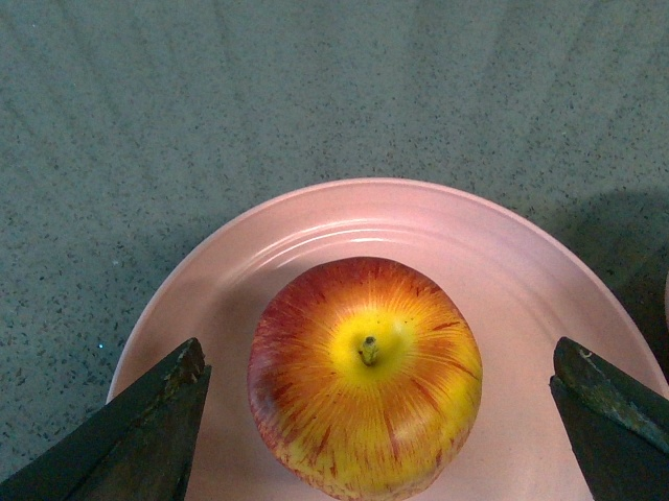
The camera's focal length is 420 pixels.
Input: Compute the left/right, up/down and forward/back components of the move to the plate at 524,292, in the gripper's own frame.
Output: Right: 0.074 m / down: 0.034 m / forward: 0.071 m
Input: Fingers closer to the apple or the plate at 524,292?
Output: The apple
